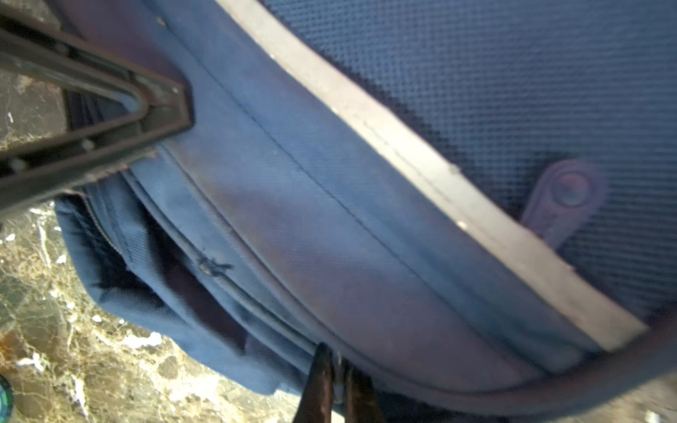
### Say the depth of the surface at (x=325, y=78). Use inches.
about 2.6 inches

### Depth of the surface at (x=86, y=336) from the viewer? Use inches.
about 7.2 inches

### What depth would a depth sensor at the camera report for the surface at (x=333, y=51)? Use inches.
about 2.6 inches

